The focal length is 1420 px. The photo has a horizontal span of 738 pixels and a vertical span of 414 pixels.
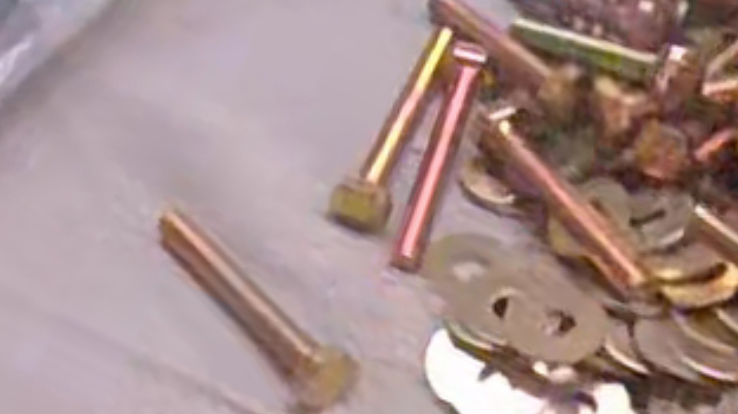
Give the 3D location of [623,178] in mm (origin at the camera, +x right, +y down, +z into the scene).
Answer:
(59, -6, 326)

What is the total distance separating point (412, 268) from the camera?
32.3 centimetres

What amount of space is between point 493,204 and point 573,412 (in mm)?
64

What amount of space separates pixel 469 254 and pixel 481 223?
0.011m

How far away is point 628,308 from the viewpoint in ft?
0.985

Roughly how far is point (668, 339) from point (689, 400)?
0.046 ft

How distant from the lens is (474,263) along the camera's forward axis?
323mm

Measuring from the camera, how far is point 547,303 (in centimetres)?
30.3

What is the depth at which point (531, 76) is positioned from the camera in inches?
13.78

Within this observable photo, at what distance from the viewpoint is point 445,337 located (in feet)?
1.008

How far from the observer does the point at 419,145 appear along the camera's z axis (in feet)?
1.131

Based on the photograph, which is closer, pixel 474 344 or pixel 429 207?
pixel 474 344

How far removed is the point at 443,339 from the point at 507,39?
0.090m

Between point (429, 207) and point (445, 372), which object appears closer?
point (445, 372)

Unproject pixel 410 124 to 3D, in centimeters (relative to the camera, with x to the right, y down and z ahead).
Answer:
(1.0, -2.0, 34.8)

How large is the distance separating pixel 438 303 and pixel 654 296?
4.8 centimetres

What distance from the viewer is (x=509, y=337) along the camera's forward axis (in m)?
0.302

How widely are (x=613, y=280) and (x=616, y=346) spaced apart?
1.5 centimetres

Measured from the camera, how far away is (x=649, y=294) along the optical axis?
301 mm

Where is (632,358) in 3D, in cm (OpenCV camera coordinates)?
(5.5, 3.2, 29.5)
